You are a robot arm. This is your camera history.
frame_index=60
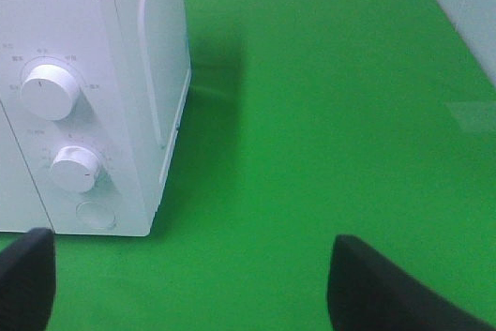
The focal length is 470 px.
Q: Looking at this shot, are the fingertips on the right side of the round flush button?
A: yes
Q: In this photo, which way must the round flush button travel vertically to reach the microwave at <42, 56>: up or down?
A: up
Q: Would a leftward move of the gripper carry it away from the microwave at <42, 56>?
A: no
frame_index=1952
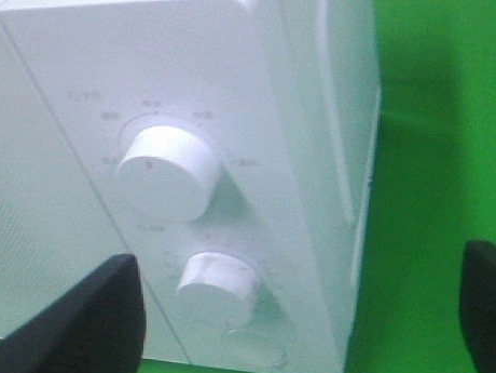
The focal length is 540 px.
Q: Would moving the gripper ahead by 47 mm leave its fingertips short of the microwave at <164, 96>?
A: yes
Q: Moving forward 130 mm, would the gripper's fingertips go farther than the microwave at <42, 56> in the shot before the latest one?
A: no
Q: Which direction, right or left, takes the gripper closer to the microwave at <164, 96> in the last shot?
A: left
